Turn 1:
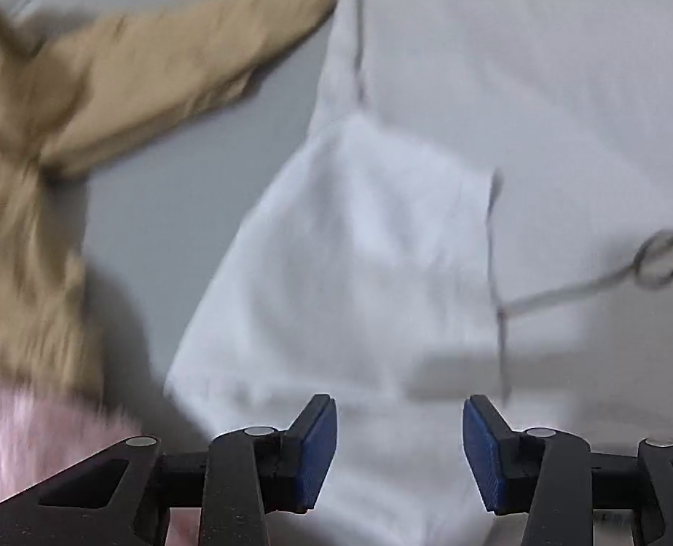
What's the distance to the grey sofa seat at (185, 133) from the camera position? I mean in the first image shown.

12.6 inches

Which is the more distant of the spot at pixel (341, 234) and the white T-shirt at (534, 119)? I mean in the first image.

The white T-shirt at (534, 119)

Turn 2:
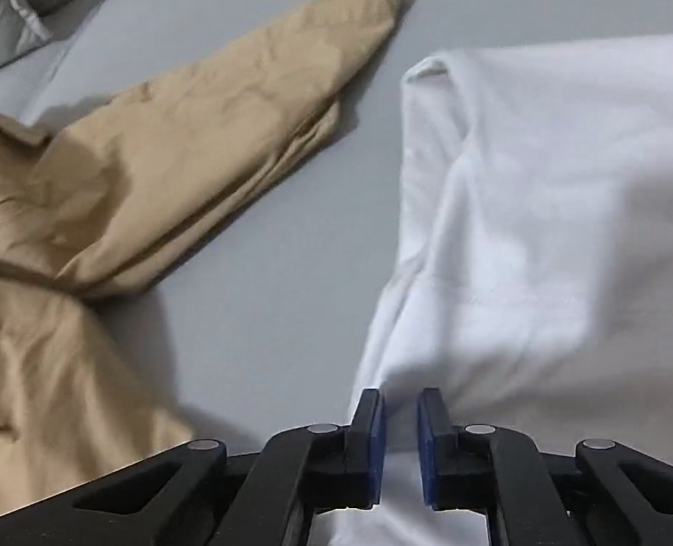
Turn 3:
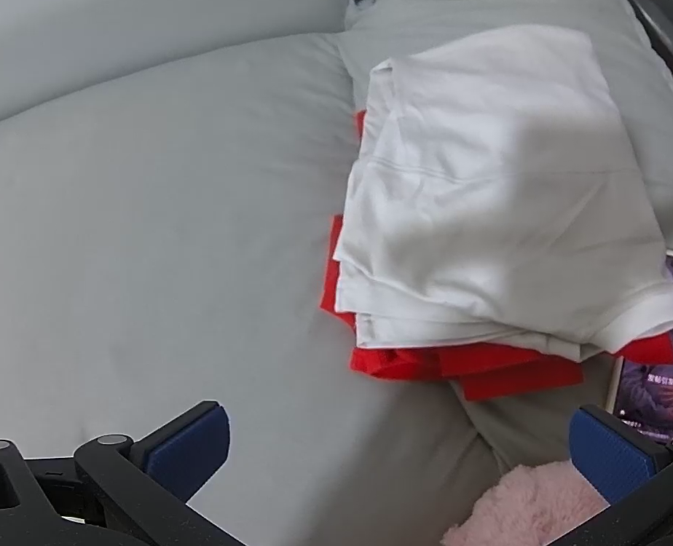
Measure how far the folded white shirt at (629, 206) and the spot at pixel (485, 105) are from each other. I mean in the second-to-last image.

2.9 inches

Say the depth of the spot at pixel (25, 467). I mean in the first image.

6.5 inches

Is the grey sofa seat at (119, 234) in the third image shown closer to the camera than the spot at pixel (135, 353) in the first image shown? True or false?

False

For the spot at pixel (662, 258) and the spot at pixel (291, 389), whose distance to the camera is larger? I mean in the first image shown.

The spot at pixel (662, 258)

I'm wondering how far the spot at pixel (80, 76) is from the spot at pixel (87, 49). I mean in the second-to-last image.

2.0 inches

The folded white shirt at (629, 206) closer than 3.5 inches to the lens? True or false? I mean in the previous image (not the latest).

False

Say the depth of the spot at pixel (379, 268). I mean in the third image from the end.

10.0 inches

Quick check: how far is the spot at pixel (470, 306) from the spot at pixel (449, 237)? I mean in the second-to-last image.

1.0 inches

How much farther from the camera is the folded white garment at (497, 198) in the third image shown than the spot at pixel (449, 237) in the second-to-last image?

7.1 inches

